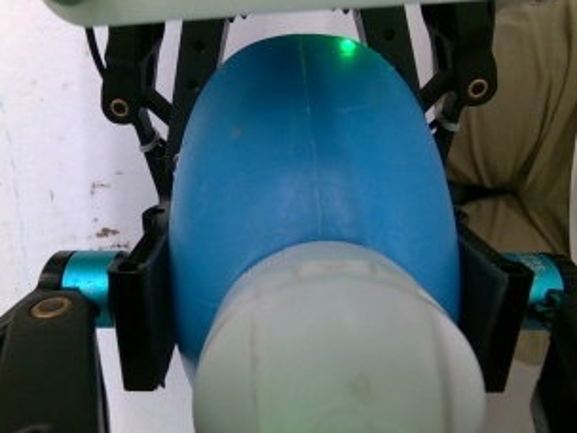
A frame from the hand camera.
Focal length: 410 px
Checking: how far is the pale cap at pixel <336, 354> from my camera right now?
5.6 centimetres.
How far into the scene is the spot at <543, 215>, counting from the camera?
It's about 43.2 centimetres away.
How much distance separates the camera from the spot at <549, 409>?
7.3 centimetres or so.
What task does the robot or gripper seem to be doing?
Gripping a plastic bottle
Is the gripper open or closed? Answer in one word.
Closed
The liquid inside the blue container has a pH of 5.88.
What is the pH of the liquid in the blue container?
The liquid in the blue container has a pH of 5.88.
how far the pale cap at pixel <336, 354> from the spot at <496, 359>
~4.6 centimetres
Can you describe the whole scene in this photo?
A black gripper with teal cylindrical parts has its two jaws on either side of a rounded blue plastic container with a whitish cap. A small green light shines on the blue surface. Behind it are a pale surface with some brownish marks and, on the right, tan fabric.
